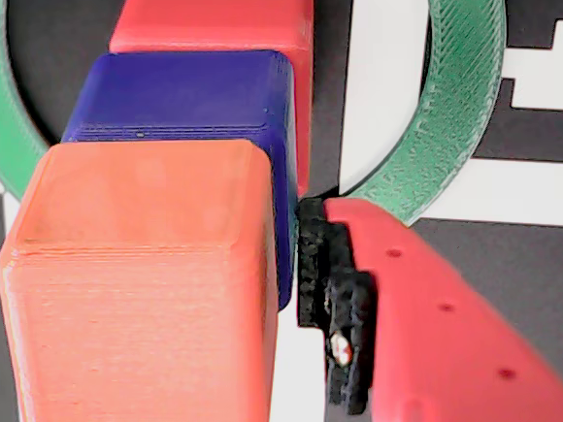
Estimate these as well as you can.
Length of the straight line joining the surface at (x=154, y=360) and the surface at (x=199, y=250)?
approx. 0.8 inches
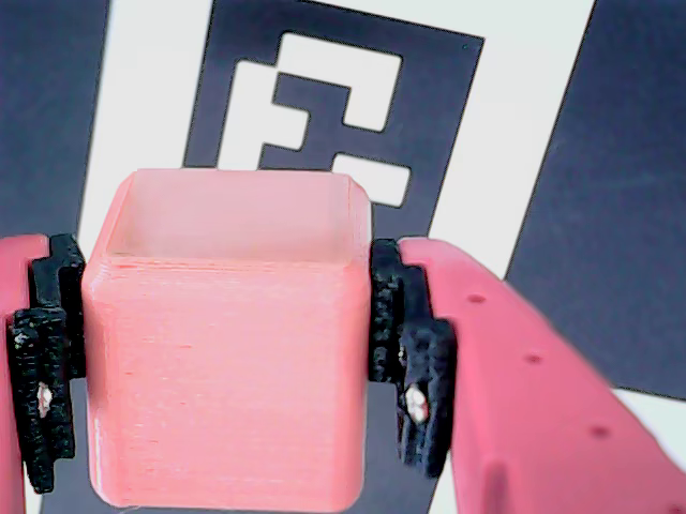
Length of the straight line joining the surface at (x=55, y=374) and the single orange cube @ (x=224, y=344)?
approx. 1.0 inches
